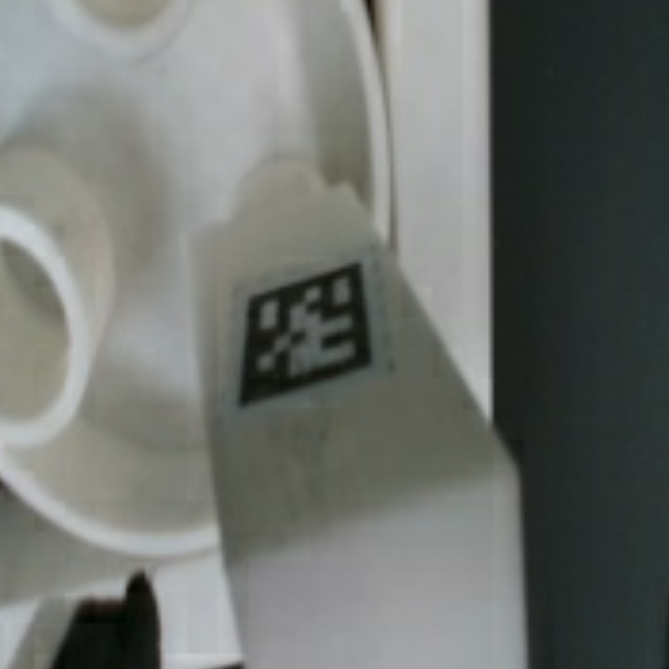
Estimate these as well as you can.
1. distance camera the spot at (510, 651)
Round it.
3 inches or so.
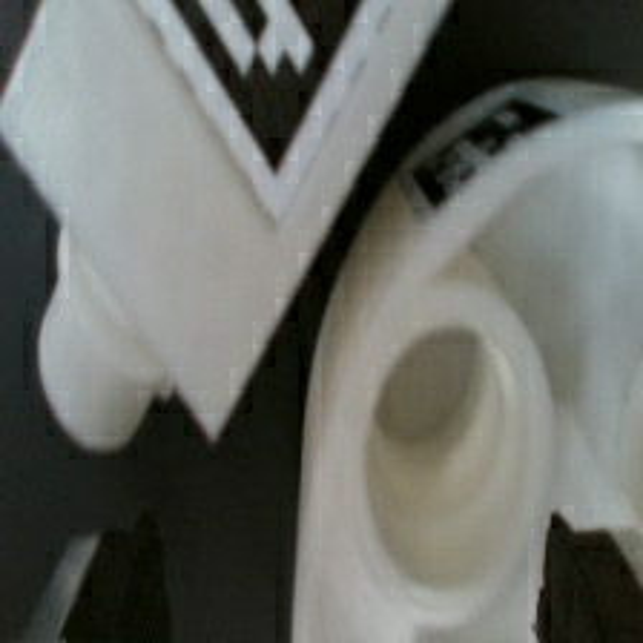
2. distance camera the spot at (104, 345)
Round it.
3 inches or so.
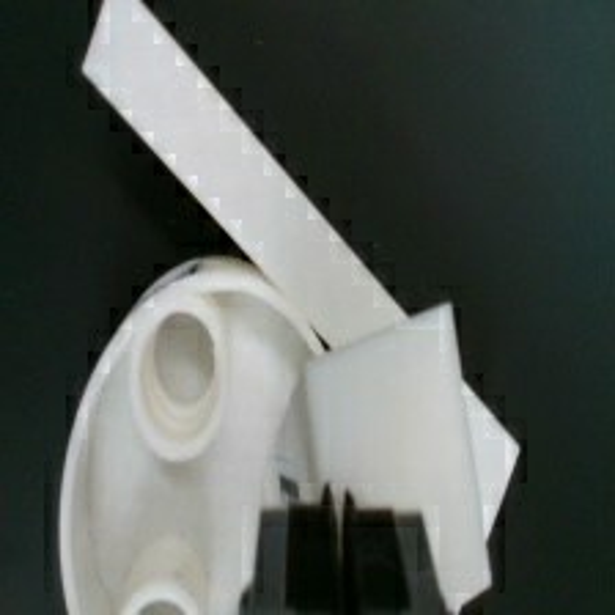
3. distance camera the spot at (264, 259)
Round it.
6 inches or so.
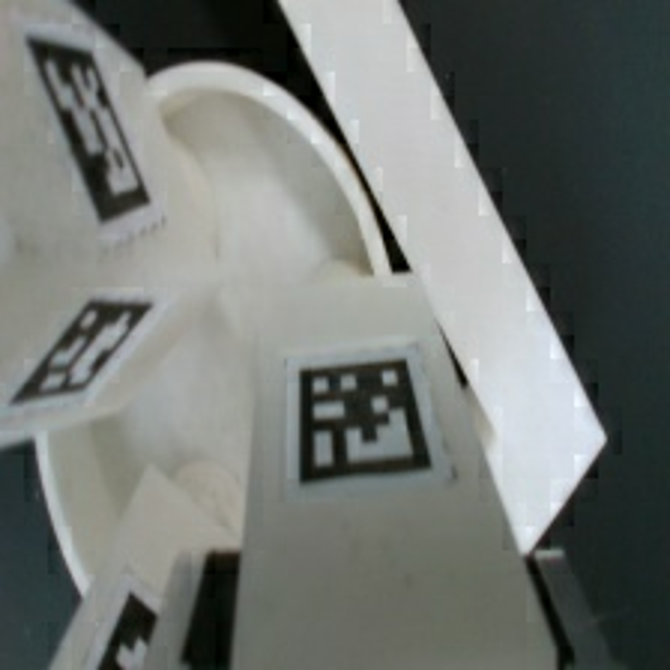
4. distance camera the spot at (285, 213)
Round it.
6 inches or so.
